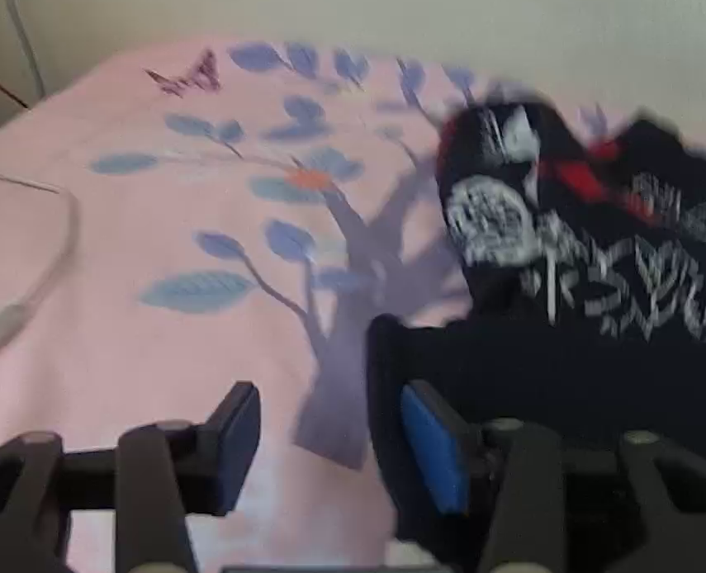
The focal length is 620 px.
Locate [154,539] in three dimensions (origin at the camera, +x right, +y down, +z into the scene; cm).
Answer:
(-2.3, 3.1, 6.7)

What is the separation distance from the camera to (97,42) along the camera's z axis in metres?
0.482

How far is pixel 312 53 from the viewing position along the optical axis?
0.451 m

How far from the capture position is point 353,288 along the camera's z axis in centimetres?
24.1

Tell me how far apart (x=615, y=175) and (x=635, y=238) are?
122mm

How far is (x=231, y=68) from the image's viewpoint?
44.9cm

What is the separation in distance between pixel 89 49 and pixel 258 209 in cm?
32.8

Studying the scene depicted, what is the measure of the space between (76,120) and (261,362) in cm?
25.5

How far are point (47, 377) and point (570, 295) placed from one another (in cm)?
18.1

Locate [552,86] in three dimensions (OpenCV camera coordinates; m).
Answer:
(0.152, -0.150, 0.435)

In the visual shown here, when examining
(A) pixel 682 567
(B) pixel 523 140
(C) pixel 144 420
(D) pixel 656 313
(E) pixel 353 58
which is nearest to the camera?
(A) pixel 682 567

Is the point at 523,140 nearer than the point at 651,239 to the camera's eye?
No

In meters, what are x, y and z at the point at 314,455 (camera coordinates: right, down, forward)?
(-0.011, 0.050, 0.177)

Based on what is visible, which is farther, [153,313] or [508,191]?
[508,191]

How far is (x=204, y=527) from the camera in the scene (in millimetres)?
155

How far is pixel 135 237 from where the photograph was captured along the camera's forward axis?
263 mm

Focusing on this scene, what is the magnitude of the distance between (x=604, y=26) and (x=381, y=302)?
309 mm

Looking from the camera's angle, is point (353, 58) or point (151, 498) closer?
point (151, 498)

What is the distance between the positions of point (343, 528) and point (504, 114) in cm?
22.5

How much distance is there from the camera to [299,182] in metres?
0.310

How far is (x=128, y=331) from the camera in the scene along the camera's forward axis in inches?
8.39

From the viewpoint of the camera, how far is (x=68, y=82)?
0.506 metres

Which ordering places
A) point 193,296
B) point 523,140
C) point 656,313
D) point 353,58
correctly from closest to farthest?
1. point 656,313
2. point 193,296
3. point 523,140
4. point 353,58
